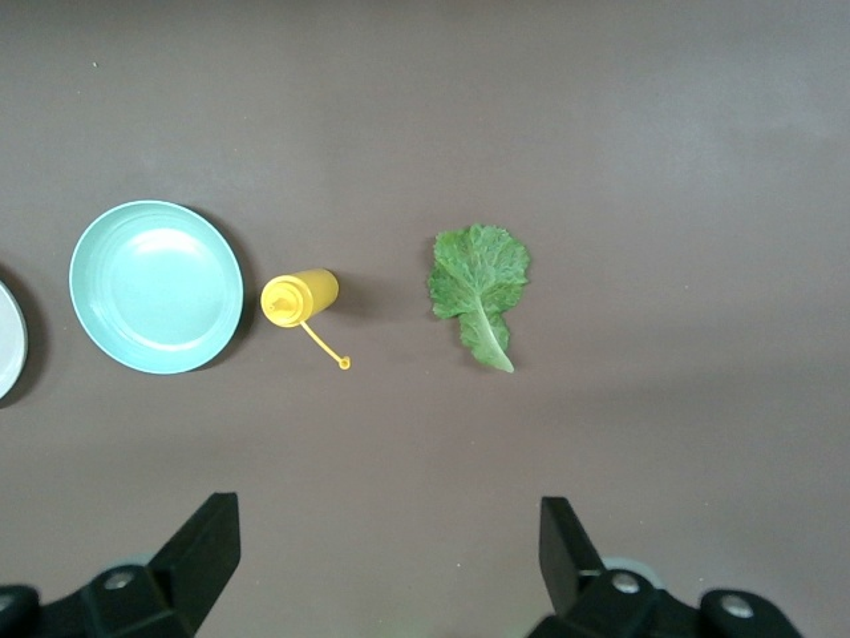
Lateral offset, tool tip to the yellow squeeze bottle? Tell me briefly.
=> Something like 10.5 centimeters left.
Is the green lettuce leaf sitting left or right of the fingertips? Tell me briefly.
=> Hmm, right.
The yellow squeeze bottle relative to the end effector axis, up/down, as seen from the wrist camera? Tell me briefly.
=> Roughly 4.6 centimeters up.
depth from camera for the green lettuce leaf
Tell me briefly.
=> Roughly 58.4 centimeters.
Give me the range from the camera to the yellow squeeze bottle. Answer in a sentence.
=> The yellow squeeze bottle sits about 45.6 centimeters away.
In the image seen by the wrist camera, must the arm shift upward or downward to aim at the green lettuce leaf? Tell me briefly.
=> Direction: up.
